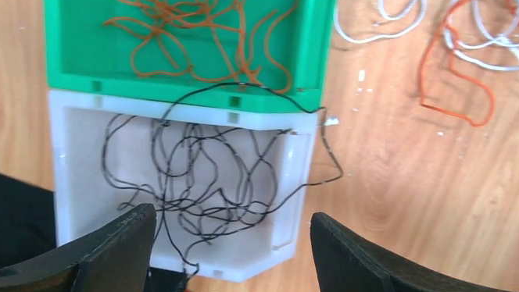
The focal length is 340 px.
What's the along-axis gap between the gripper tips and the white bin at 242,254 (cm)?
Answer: 3.6 cm
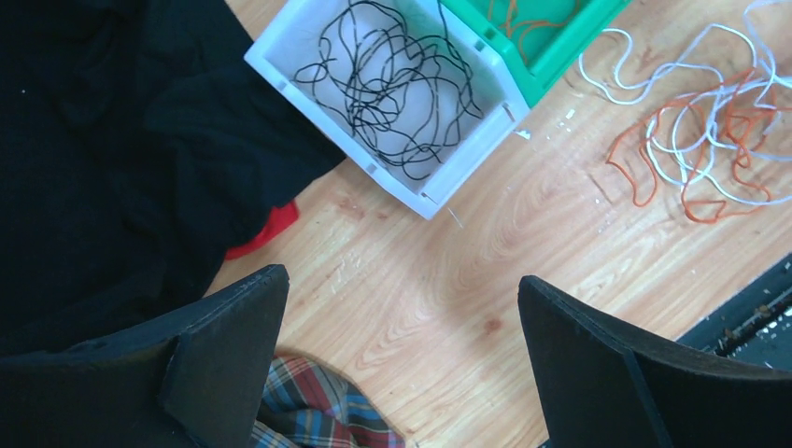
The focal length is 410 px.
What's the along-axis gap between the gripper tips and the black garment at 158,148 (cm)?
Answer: 18.6 cm
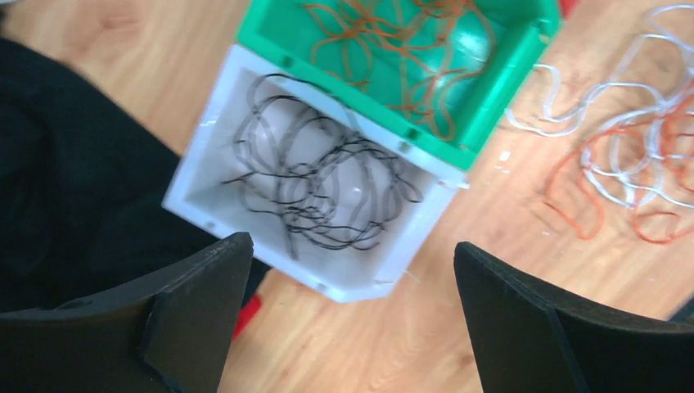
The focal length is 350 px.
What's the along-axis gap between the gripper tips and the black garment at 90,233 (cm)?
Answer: 8.6 cm
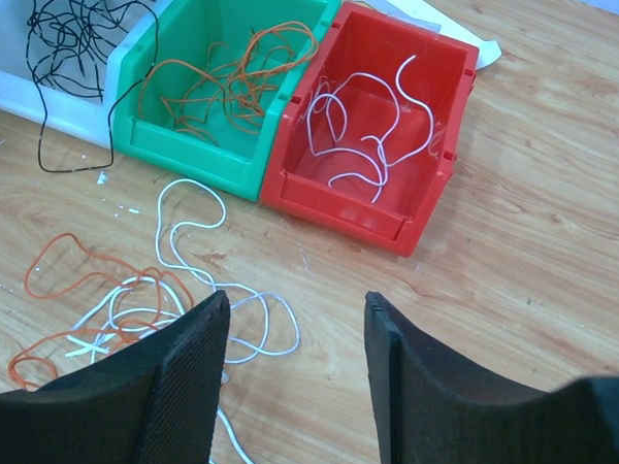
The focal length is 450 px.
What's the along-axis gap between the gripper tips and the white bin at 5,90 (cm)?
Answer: 22.8 cm
